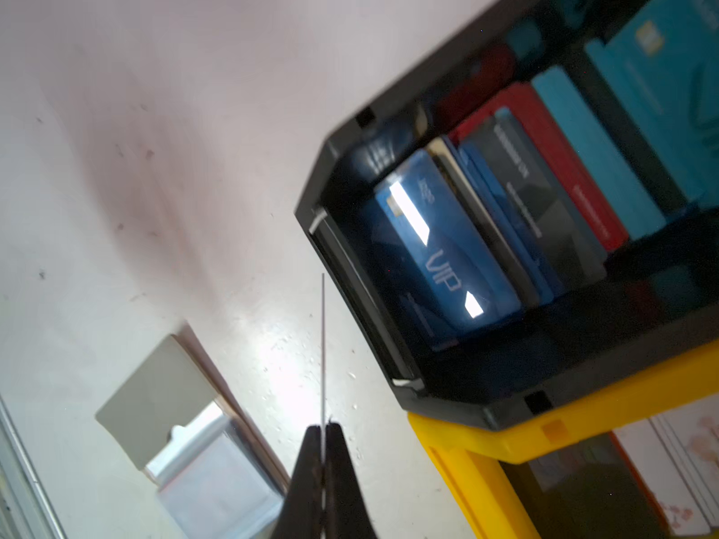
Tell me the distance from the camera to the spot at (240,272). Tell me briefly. The spot at (240,272) is at a depth of 212 mm.
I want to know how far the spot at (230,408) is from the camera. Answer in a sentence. The estimated depth of the spot at (230,408) from the camera is 219 mm.
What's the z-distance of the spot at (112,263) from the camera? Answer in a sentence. Looking through the camera, the spot at (112,263) is about 233 mm away.
